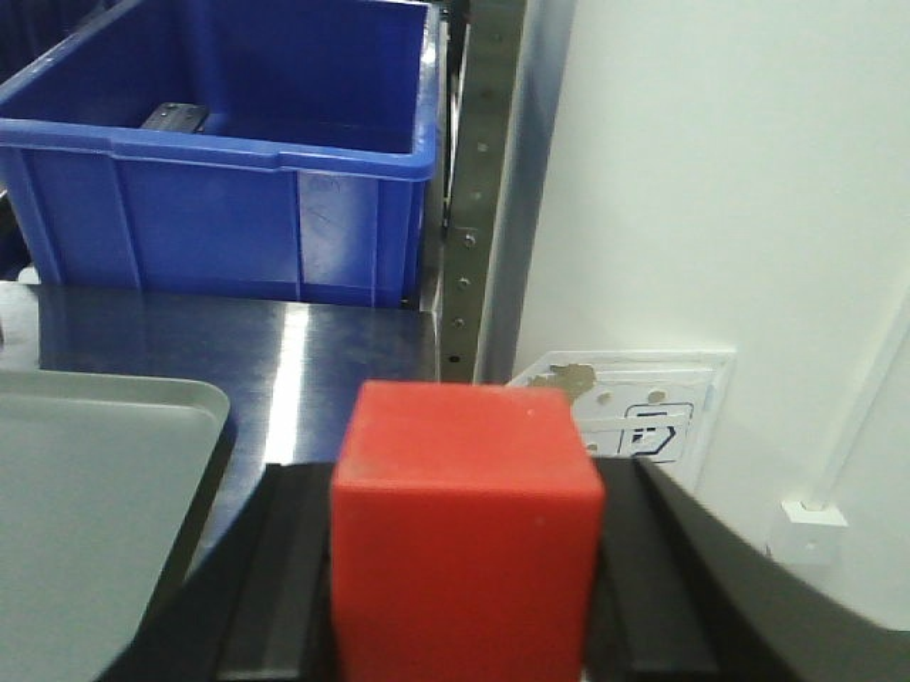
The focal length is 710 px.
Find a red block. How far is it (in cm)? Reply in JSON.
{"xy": [469, 493], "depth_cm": 8.8}
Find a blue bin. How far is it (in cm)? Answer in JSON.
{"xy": [292, 202], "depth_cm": 56.2}
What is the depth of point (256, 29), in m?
0.909
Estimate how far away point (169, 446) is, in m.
0.430
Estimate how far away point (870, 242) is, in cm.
83.4
